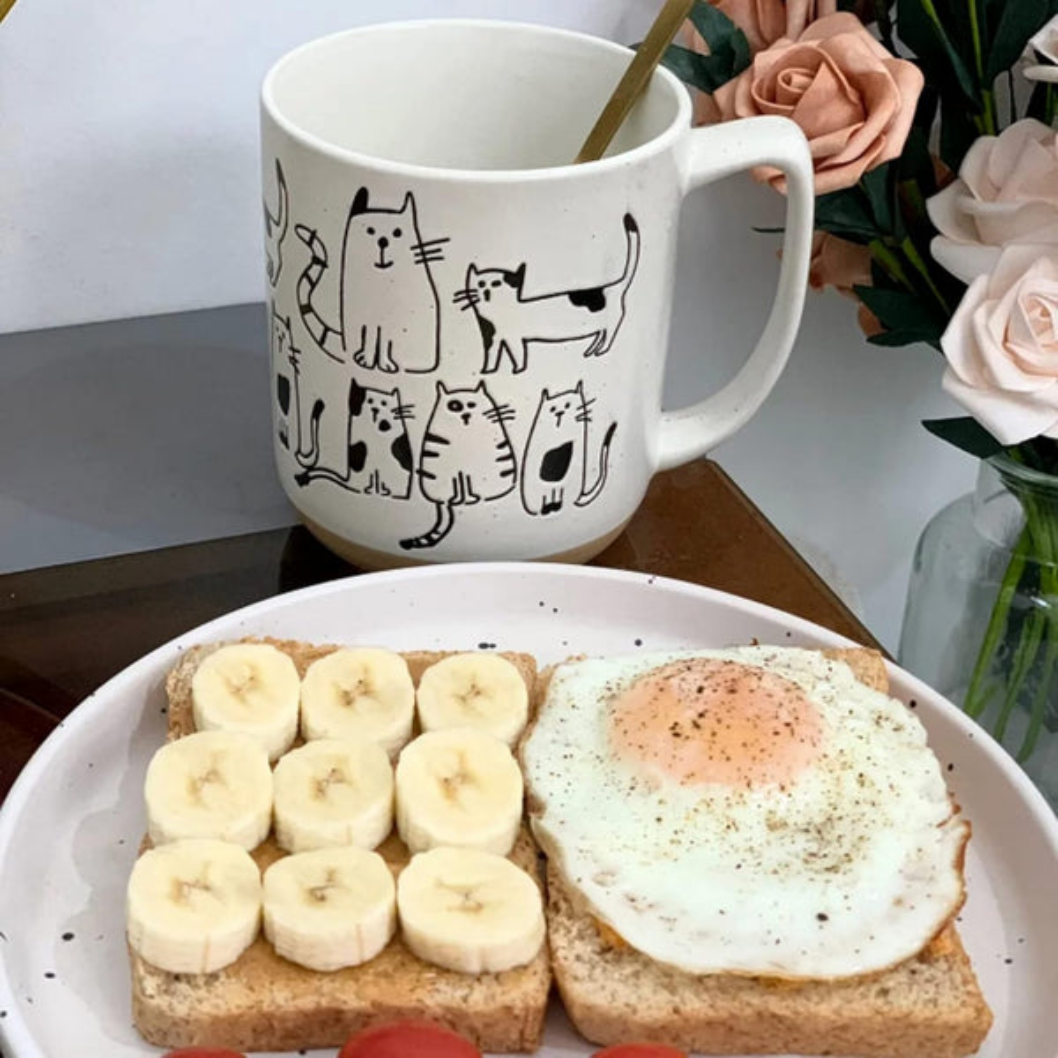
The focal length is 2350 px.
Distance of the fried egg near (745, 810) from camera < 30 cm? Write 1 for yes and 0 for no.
0
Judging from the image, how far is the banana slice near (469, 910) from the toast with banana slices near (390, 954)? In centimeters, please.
Best guess: 2.0 cm.
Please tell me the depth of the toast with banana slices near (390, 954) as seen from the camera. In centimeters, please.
About 51.4 cm.
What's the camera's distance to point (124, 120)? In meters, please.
Depth: 0.686 m.
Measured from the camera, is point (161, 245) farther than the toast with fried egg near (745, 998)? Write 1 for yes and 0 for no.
1
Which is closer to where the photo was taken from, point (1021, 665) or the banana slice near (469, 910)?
the banana slice near (469, 910)
